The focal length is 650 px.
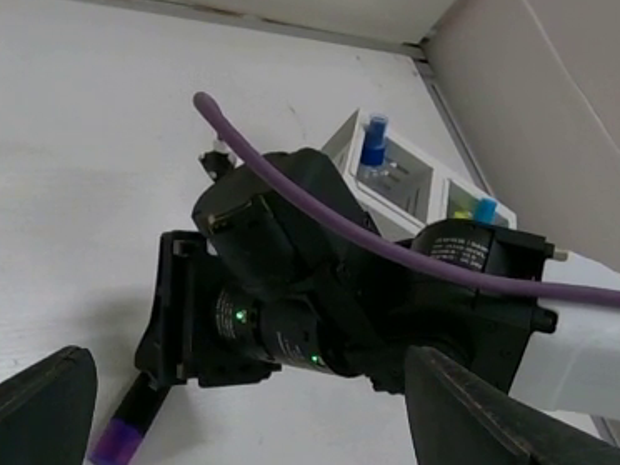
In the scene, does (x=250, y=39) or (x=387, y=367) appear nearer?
(x=387, y=367)

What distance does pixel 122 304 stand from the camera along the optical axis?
501 mm

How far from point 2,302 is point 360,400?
0.313 metres

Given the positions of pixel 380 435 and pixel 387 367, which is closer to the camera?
pixel 387 367

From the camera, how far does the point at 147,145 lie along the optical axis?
59.9 centimetres

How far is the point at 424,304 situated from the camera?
288mm

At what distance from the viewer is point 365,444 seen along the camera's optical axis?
559 mm

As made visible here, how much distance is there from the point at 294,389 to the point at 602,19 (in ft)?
1.923

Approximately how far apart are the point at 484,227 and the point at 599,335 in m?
0.073

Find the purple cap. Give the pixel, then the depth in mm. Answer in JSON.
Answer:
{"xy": [119, 445], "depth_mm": 424}

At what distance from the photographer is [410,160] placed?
1.942ft

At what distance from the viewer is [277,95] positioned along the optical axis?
0.739m

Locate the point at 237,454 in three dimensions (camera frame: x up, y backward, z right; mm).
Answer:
(-171, -488, -56)

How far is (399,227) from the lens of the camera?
531mm

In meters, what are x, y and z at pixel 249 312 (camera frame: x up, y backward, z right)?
(-0.046, -0.366, -0.035)

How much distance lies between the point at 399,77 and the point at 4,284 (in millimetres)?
609

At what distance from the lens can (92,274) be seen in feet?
1.639
